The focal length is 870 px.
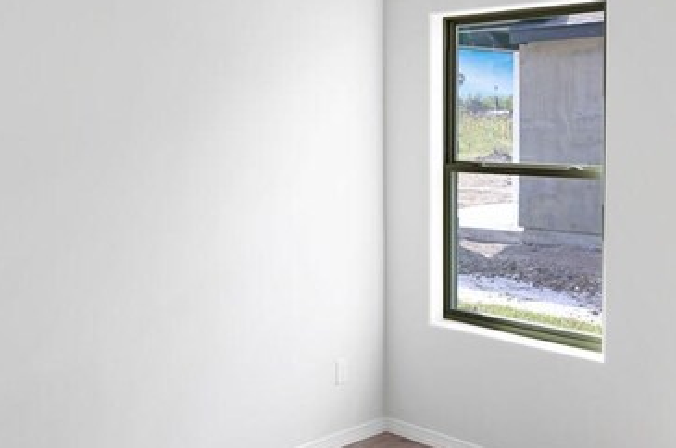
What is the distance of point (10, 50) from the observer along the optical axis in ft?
9.50

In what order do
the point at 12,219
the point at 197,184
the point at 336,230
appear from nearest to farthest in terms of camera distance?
the point at 12,219, the point at 197,184, the point at 336,230

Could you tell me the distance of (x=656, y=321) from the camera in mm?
3548

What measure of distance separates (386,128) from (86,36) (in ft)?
5.73

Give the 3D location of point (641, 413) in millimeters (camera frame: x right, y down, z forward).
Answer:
(1181, 738, 3631)

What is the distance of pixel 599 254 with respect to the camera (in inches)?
152

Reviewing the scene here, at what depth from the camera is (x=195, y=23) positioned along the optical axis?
3478 millimetres

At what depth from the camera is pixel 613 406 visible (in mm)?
3709

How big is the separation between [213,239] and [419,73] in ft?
4.45

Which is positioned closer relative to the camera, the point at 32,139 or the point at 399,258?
the point at 32,139

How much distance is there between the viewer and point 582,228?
154 inches

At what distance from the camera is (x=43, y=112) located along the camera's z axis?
3009 mm

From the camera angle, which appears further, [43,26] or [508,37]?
[508,37]

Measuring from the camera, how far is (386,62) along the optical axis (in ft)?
14.3

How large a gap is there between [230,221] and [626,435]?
1.81 metres

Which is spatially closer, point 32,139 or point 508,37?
point 32,139

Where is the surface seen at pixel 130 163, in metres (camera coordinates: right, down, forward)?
(-0.80, -0.23, 3.29)

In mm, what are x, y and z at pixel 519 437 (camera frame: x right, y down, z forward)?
(789, 937, 4022)

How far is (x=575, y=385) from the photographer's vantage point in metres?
3.82

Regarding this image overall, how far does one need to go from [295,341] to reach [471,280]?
93 centimetres

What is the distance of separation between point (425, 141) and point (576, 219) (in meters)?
0.79

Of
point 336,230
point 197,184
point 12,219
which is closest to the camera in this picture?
point 12,219

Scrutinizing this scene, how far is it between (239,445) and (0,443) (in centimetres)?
114
